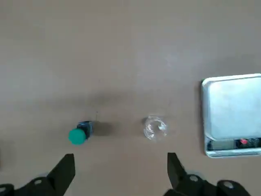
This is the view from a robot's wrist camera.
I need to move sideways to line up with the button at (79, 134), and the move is 4 inches left.
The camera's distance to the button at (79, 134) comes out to 14 inches.
